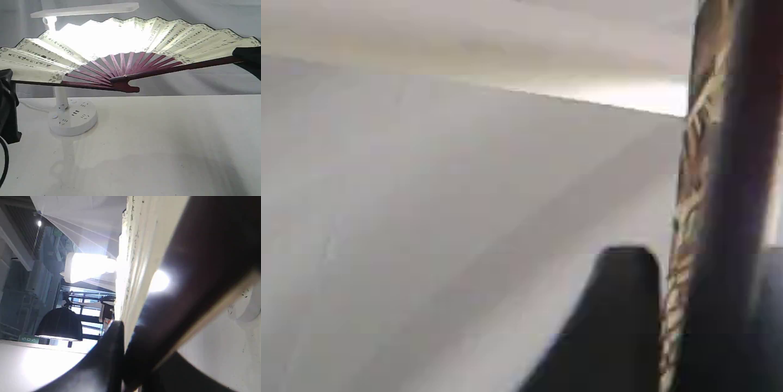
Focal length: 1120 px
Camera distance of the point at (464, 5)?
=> 33.4 centimetres
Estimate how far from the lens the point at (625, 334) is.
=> 9.7 centimetres
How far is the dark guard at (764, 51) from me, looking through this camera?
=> 9.4 centimetres
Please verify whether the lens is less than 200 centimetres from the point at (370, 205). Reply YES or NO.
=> YES
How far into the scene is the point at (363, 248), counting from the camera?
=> 127.7 centimetres
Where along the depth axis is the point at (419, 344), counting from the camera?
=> 132.6 centimetres
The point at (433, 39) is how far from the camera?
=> 33.0 centimetres
